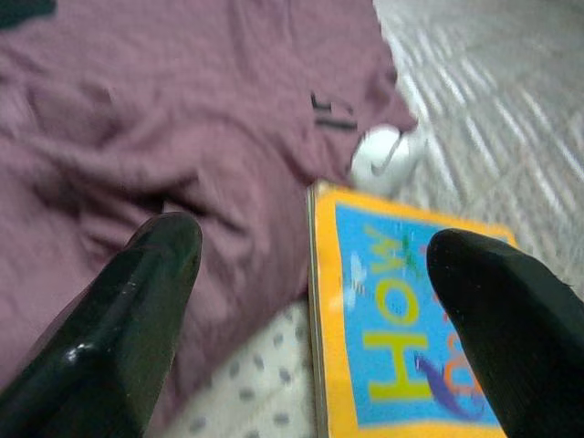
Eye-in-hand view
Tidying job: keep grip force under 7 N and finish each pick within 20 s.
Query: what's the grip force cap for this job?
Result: 7 N
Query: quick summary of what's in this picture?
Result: A blurry close-up of two dark gripper fingers near a blue and yellow book, with a crumpled maroon cloth beside it and a grey textured surface behind.
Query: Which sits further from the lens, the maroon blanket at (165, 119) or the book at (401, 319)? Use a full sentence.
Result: Of the book at (401, 319) and the maroon blanket at (165, 119), the one sitting further away is the book.
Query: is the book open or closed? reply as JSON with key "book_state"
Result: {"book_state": "closed"}
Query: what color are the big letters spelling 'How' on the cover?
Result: yellow-green
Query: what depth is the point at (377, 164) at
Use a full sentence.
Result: The point at (377, 164) appears at a camera distance of 10.3 inches.
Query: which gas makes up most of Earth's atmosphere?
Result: nitrogen
